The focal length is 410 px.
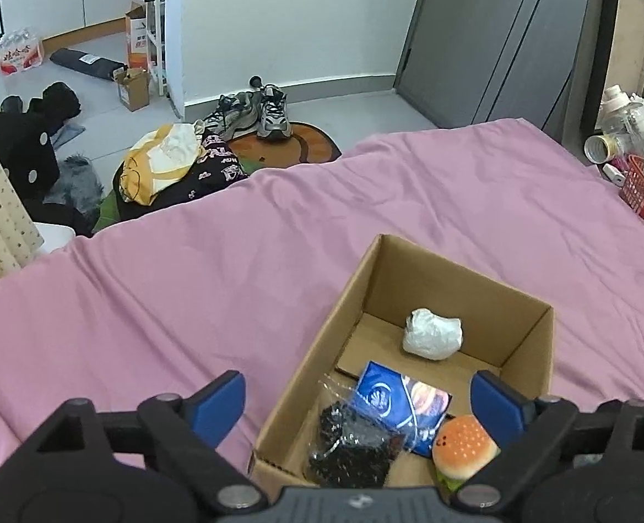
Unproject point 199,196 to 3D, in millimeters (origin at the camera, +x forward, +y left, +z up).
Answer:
(860, 268, 143)

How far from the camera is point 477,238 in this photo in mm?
431

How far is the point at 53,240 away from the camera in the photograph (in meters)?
0.705

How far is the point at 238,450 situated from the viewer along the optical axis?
0.268 m

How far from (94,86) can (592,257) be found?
172.7 centimetres

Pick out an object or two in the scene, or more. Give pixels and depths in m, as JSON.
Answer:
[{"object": "burger plush", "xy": [464, 448], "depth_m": 0.239}, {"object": "open cardboard box", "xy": [525, 347], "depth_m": 0.286}, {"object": "pink bedsheet", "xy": [145, 306], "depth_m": 0.326}, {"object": "white crumpled wad", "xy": [432, 336], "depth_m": 0.304}, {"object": "blue packet", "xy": [404, 405], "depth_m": 0.273}]

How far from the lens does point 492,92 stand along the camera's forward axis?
1.212m

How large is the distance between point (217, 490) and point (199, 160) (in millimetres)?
952

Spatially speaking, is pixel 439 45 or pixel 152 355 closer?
pixel 152 355

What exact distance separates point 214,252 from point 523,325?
0.914ft

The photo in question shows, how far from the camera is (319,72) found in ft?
4.578

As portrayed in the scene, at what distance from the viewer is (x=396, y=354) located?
1.072 ft

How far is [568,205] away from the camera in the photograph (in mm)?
490

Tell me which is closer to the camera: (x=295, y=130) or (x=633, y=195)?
(x=633, y=195)

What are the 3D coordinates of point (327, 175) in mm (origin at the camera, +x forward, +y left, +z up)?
(460, -5, 98)

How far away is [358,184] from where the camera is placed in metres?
0.463

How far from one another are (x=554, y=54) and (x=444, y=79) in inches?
18.83

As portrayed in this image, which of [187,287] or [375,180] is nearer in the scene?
[187,287]
